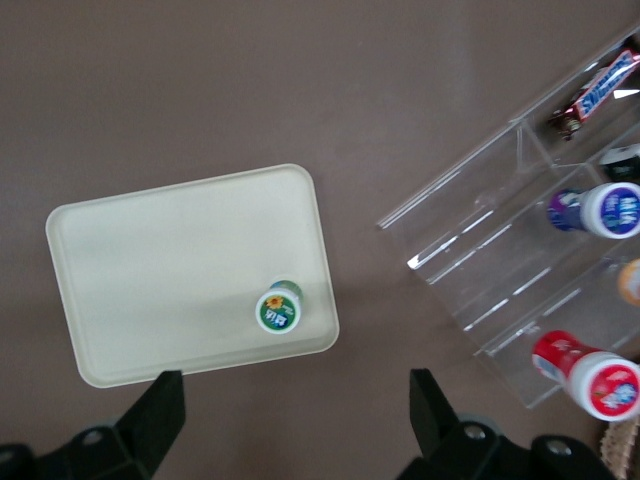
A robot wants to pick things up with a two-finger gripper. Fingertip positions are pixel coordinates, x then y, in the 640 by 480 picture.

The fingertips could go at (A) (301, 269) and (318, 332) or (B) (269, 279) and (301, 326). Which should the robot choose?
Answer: B

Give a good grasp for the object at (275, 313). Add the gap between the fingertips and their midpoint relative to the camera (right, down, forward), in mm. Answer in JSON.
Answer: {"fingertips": [[255, 291], [307, 320]], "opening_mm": 74, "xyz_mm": [-54, 82, 481]}

